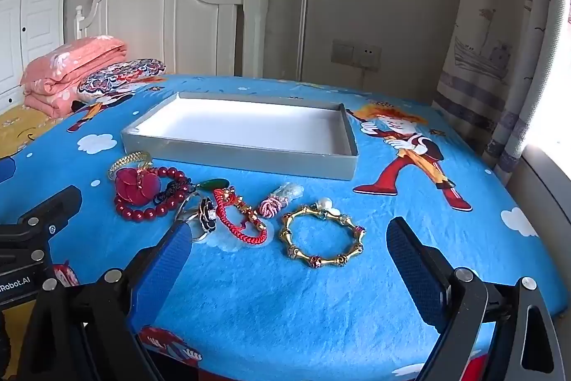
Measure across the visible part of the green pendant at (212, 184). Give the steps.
True span ≈ 3.3 cm
Edge pixels: (197, 188), (228, 181)
Apparent span = √((228 − 197)² + (188 − 181)²) = 32 px
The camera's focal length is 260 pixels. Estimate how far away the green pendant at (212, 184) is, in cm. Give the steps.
Depth = focal length × true span / apparent span = 260 × 3.3 / 32 = 26.8 cm
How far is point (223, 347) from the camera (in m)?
0.12
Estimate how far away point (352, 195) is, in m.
0.26
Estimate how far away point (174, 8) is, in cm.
94.4
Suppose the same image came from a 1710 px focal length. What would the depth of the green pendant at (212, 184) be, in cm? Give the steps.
Depth = focal length × true span / apparent span = 1710 × 3.3 / 32 = 176.3 cm
